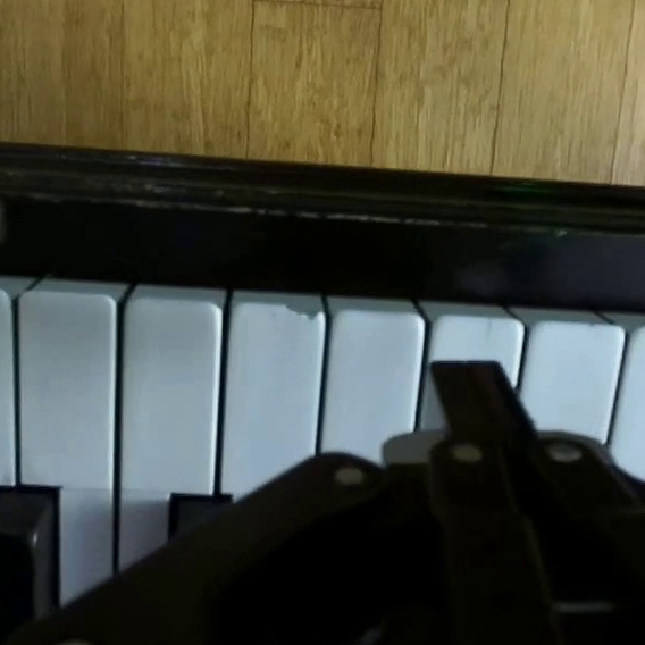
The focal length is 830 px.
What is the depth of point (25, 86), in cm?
87.6
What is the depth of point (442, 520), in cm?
10.2
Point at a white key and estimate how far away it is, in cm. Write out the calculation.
Pixel: (174, 315)
Endpoints: (121, 425), (215, 431)
Apparent span = √((215 − 121)² + (431 − 425)²) = 94 px
Real span ≈ 2.2 cm
Depth = focal length × real span / apparent span = 830 × 2.2 / 94 = 19.4 cm
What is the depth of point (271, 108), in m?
0.890
